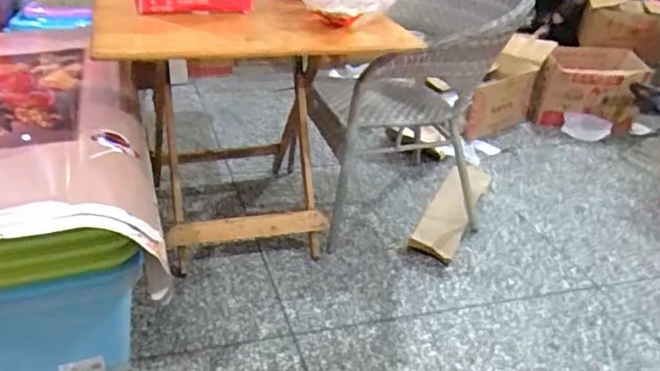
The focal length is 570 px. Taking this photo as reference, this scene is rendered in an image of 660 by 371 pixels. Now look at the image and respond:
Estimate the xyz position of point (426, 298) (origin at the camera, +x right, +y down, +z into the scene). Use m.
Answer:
(0.264, 0.315, 1.641)

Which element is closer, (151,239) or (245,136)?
(151,239)

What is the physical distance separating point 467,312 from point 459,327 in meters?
0.07

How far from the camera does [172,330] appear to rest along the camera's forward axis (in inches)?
56.19

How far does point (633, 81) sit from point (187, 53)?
2125 mm

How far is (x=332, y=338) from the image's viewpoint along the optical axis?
57.68 inches

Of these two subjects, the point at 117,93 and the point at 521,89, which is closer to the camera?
the point at 117,93

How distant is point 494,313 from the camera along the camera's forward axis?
1.62 metres

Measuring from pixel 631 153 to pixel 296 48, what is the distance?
186.1 centimetres

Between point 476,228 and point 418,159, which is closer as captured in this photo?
point 476,228

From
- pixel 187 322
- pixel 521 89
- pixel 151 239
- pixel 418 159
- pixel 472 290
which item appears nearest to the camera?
pixel 151 239

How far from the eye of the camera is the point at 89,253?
1063 mm

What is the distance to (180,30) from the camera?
1.31 meters

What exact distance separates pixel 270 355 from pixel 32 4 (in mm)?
1431

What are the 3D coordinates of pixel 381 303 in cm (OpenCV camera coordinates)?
(13.7, 32.7, 160.2)

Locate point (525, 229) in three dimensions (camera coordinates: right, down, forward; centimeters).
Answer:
(64.4, 14.7, 200.1)

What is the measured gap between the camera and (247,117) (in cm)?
267.0

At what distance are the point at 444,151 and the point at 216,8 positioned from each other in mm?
1247

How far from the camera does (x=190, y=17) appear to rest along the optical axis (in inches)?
54.39

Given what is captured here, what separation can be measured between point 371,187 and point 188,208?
0.69 meters

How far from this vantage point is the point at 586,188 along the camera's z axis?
2.26 meters

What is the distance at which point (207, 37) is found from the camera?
1.28 m

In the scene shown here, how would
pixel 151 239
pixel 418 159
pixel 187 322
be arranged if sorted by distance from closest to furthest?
pixel 151 239
pixel 187 322
pixel 418 159
